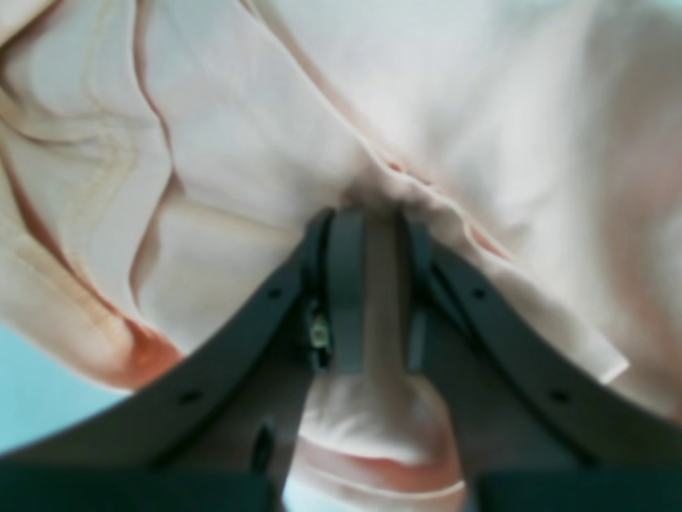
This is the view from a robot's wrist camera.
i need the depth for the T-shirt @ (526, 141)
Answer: 10.3 cm
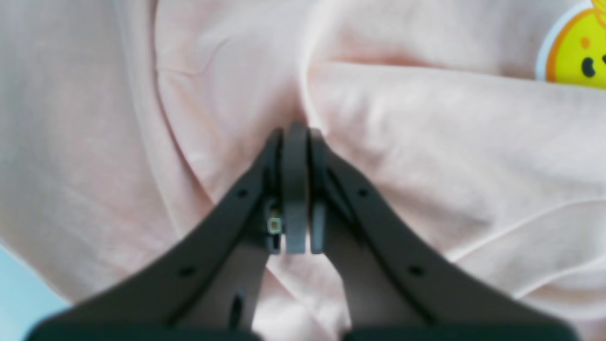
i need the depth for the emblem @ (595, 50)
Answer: 14.1 cm
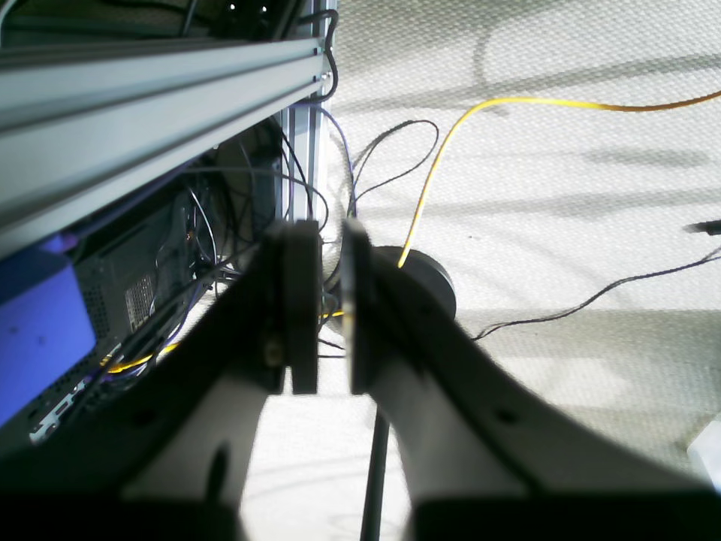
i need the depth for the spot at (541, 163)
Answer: 59.2 cm
